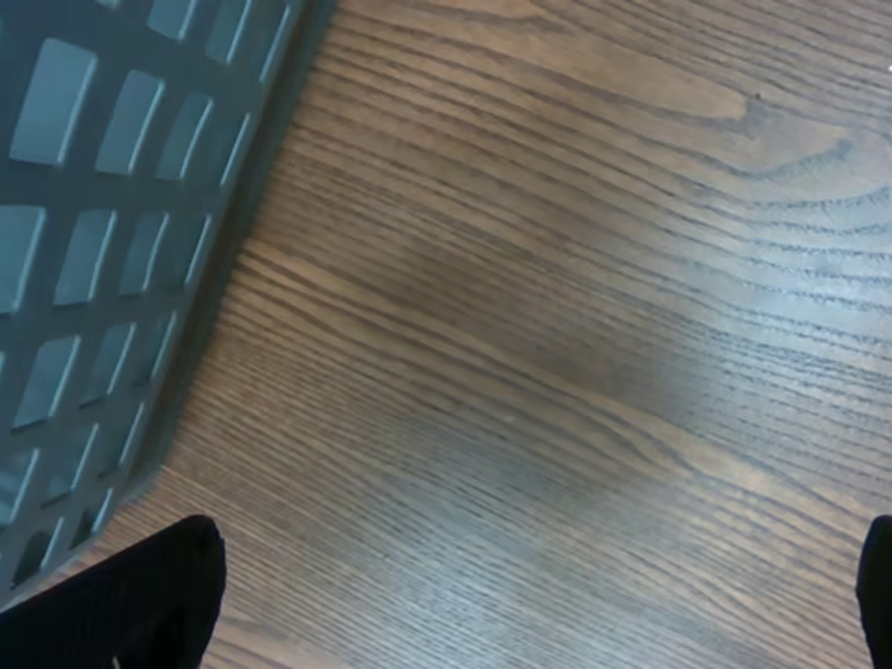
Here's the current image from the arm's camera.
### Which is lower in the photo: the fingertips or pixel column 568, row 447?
The fingertips are lower in the photo.

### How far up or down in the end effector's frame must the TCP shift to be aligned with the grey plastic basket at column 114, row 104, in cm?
Move 5.9 centimetres up.

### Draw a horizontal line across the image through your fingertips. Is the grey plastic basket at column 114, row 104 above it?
Yes.

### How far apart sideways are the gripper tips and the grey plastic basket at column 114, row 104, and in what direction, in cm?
10.0 centimetres to the left, roughly.

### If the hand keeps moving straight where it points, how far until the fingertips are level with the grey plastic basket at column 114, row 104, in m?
Looks like 0.083 metres.

